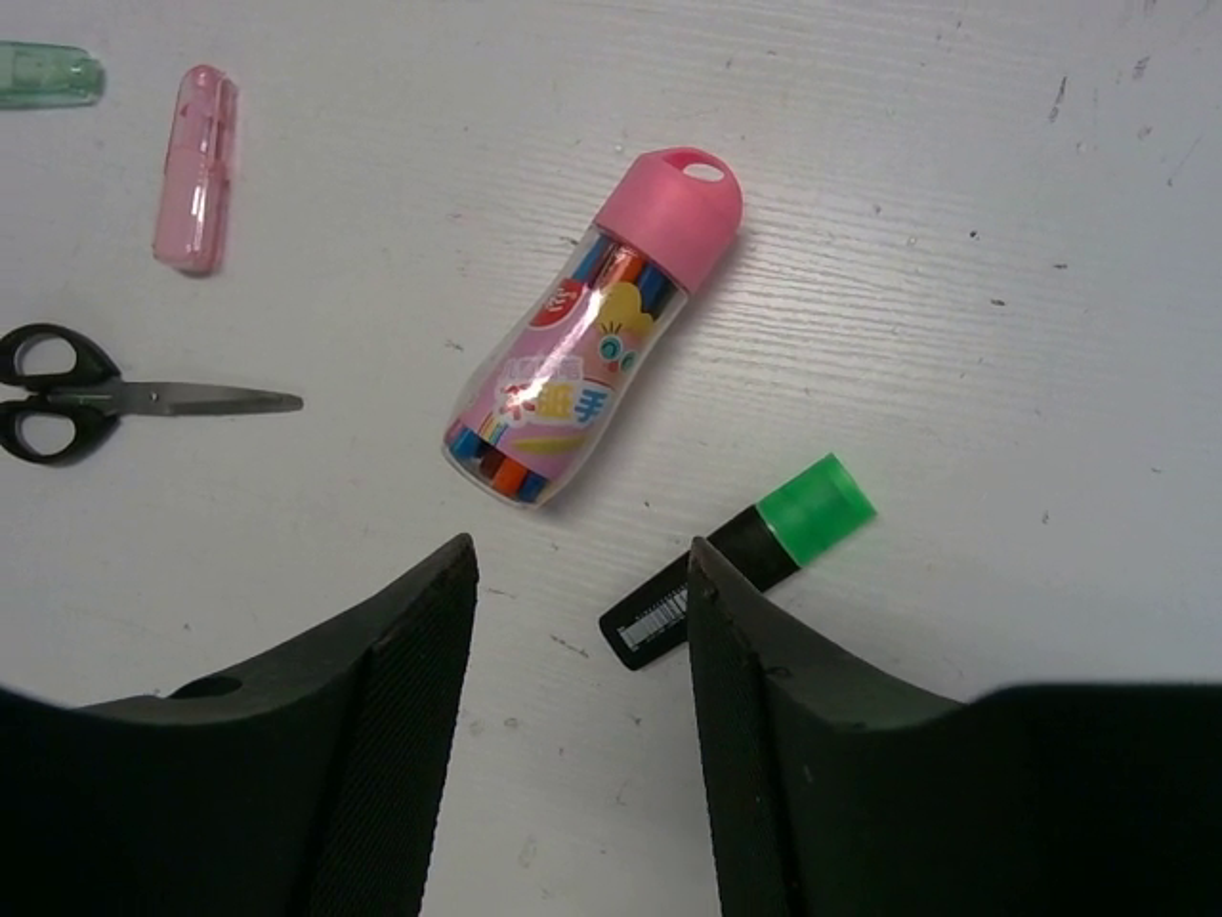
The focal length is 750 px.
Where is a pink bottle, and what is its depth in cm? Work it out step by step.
Pixel: (537, 409)
Endpoints: (479, 484), (721, 161)
Span in the image = √((721 − 479)² + (484 − 161)²) = 404 px
Actual span ≈ 13.3 cm
Depth = focal length × actual span ÷ span in the image = 750 × 13.3 ÷ 404 = 24.7 cm
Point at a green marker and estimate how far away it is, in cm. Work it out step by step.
Pixel: (41, 75)
Endpoints: (52, 46), (52, 106)
Span in the image = 106 − 46 = 60 px
Actual span ≈ 2.5 cm
Depth = focal length × actual span ÷ span in the image = 750 × 2.5 ÷ 60 = 31.2 cm
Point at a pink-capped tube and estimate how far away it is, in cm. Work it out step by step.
Pixel: (188, 239)
Endpoints: (184, 273), (214, 66)
Span in the image = √((214 − 184)² + (273 − 66)²) = 209 px
Actual span ≈ 8.8 cm
Depth = focal length × actual span ÷ span in the image = 750 × 8.8 ÷ 209 = 31.6 cm
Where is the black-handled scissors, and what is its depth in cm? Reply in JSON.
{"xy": [90, 392], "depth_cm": 33.7}
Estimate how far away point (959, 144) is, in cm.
25.2
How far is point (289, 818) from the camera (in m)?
0.06
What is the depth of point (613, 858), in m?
0.29
